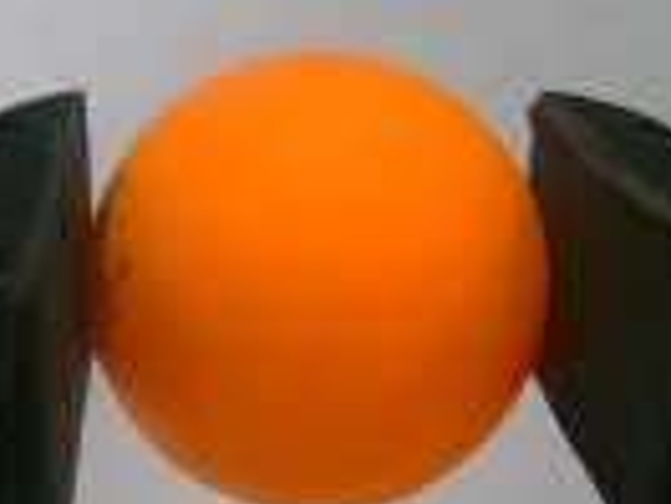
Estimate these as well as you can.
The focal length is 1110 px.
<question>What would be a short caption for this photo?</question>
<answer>Orange ball between gripper fingers</answer>
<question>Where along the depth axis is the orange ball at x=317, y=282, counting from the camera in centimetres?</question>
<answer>7.5</answer>
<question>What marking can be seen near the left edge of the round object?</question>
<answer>There are some dark printed or drawn marks near its left edge.</answer>
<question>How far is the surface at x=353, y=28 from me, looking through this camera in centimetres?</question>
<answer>39.6</answer>
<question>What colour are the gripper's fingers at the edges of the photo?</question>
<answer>The gripper's fingers are a dark, blackish colour.</answer>
